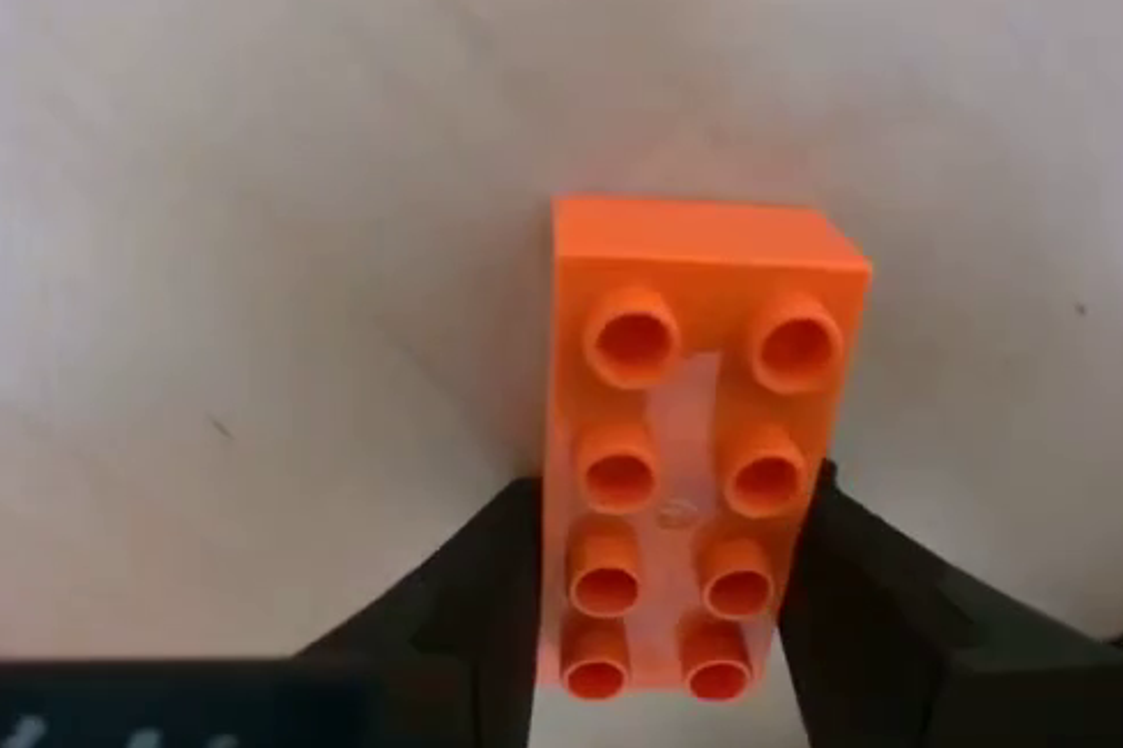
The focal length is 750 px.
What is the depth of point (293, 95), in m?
0.085
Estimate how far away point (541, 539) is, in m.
0.091
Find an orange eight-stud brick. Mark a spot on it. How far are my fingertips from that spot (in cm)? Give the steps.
Where the fingertips would meet: at (644, 505), depth ≈ 10.9 cm
Orange eight-stud brick: at (696, 424), depth ≈ 8.3 cm
Ahead = object depth − fingertip depth = 8.3 − 10.9 = -2.6 cm
Right of the fingertips ≈ 0.3 cm
Down from the fingertips ≈ -1.3 cm
Straight-line distance = √(ahead² + right² + down²) = √((-2.6)² + 0.3² + (-1.3)²) = 2.9 cm
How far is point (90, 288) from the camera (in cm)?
9.7
